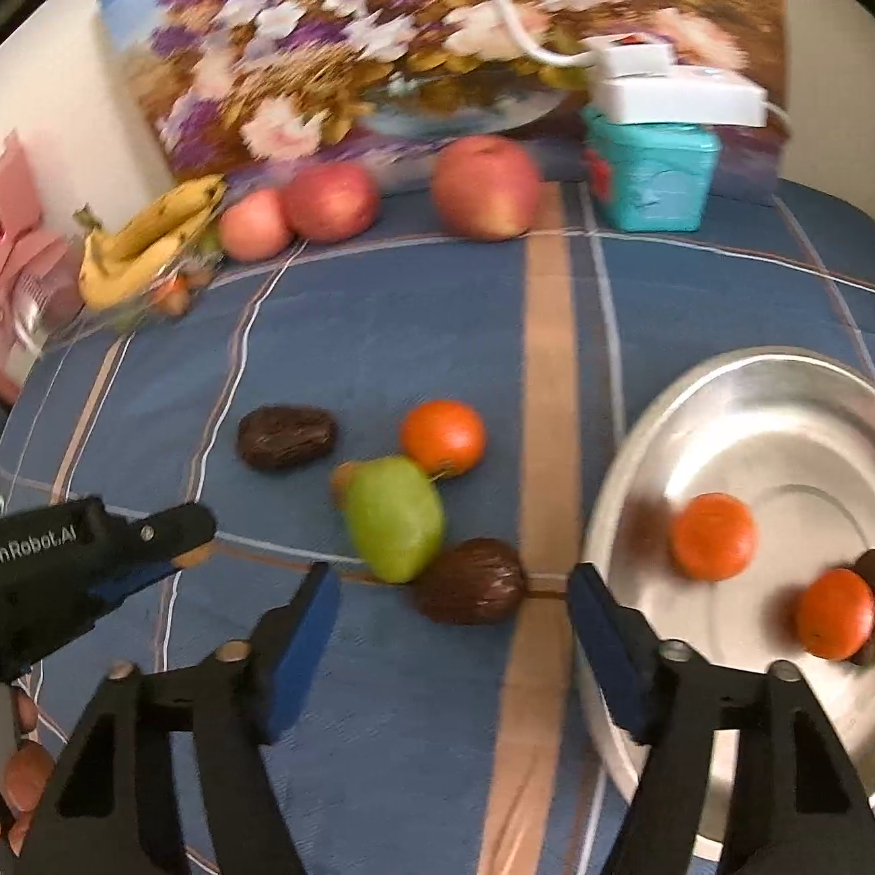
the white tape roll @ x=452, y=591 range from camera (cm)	no white tape roll in this image
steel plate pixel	x=789, y=418
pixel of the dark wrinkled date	x=470, y=581
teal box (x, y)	x=651, y=176
